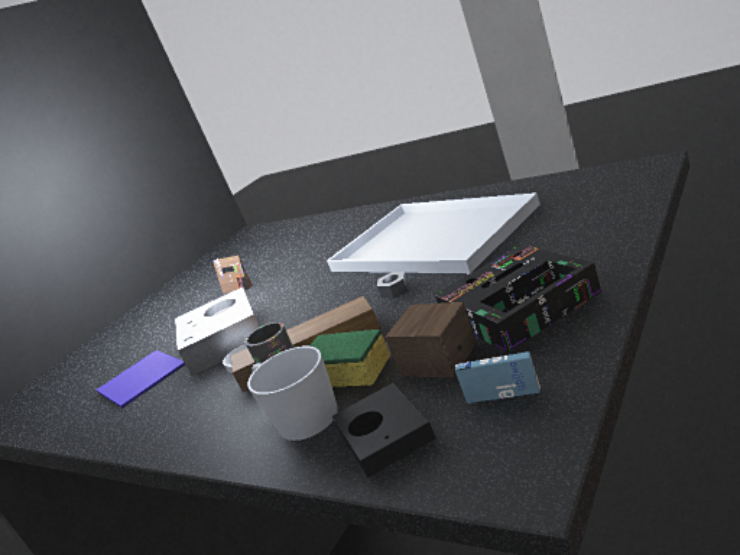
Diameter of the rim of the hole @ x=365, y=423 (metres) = 0.04
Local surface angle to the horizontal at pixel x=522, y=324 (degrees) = 90
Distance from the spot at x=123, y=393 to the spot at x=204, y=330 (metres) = 0.15
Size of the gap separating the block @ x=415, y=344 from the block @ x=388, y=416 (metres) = 0.04
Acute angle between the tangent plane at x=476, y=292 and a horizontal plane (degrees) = 2
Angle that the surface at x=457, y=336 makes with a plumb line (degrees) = 0
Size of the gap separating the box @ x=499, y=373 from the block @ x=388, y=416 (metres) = 0.05
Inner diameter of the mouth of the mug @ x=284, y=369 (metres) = 0.08
